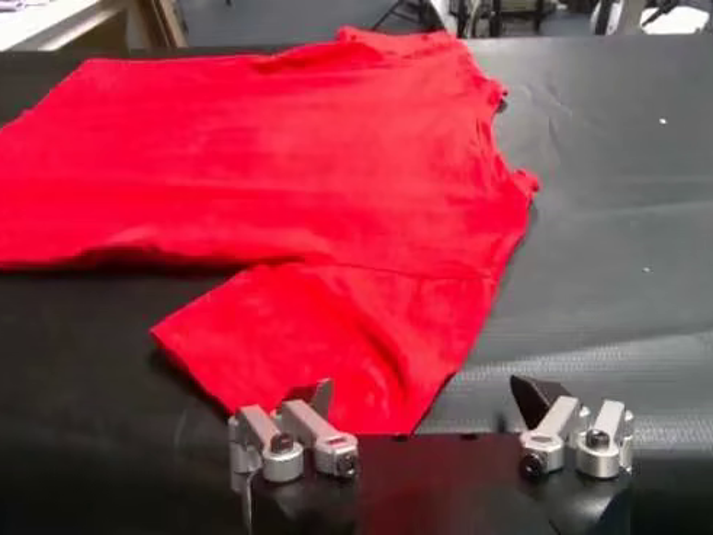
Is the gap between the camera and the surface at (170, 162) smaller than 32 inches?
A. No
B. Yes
B.
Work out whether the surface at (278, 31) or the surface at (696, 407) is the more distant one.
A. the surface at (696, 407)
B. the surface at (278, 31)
B.
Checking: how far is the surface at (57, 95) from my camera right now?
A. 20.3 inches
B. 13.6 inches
A.
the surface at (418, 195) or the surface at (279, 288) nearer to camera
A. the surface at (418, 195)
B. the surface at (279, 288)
B.
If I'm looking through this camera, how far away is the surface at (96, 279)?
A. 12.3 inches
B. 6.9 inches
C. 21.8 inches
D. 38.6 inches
A.
